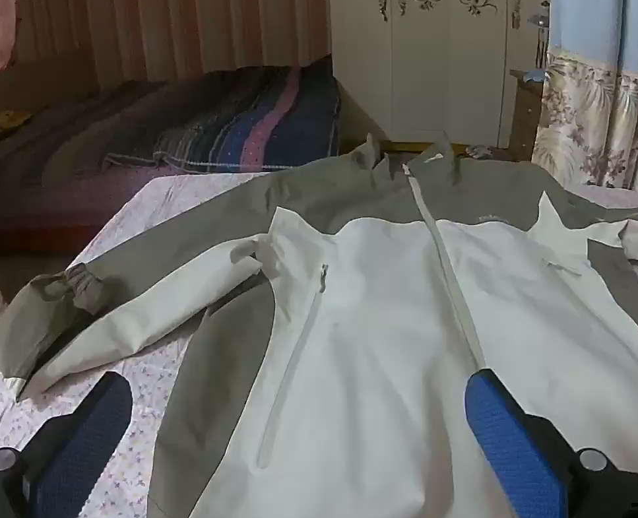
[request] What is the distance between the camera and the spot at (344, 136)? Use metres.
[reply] 2.761
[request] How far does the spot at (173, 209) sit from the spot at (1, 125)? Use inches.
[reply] 92.0
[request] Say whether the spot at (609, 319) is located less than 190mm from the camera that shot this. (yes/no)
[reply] No.
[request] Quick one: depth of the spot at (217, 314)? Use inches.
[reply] 14.0
